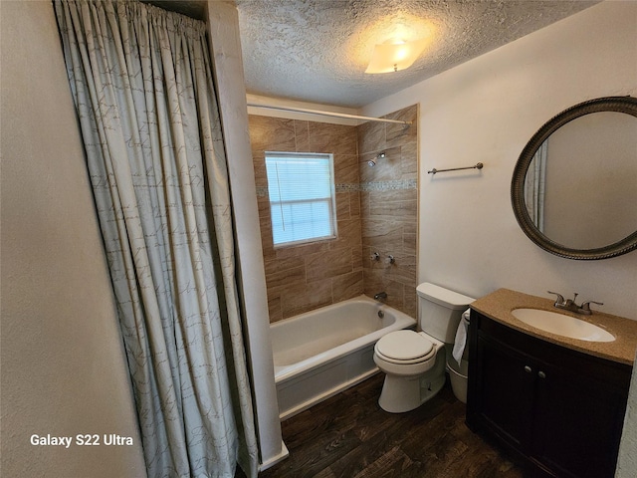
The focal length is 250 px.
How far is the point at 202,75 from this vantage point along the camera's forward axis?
1.17 metres

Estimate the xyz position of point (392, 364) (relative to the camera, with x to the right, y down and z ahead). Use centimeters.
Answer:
(51, 86, 174)

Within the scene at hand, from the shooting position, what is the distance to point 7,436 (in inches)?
16.9

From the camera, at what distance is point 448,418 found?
1.77 m

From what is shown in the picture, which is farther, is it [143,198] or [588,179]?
[588,179]

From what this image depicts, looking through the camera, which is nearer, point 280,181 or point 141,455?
point 141,455

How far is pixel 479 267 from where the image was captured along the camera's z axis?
192 centimetres

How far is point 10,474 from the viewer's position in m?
0.43

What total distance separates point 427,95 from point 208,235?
2015 millimetres

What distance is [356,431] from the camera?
1711mm

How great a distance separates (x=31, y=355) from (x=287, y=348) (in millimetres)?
2292

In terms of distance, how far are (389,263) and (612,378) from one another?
1710mm

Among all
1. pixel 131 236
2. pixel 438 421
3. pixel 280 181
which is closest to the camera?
pixel 131 236

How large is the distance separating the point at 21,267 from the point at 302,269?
222 cm

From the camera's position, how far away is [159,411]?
4.04 ft

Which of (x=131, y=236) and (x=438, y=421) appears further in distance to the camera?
(x=438, y=421)

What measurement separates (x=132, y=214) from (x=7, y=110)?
502mm

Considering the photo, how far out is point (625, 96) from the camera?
1.21m

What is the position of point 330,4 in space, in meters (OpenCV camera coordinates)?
(0.06, -1.10, 1.19)

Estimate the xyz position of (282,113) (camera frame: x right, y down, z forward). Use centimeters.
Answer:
(-34, -117, 236)

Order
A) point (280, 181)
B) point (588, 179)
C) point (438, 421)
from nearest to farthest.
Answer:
1. point (588, 179)
2. point (438, 421)
3. point (280, 181)

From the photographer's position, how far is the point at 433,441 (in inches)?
63.4

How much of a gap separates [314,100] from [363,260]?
1.79 meters
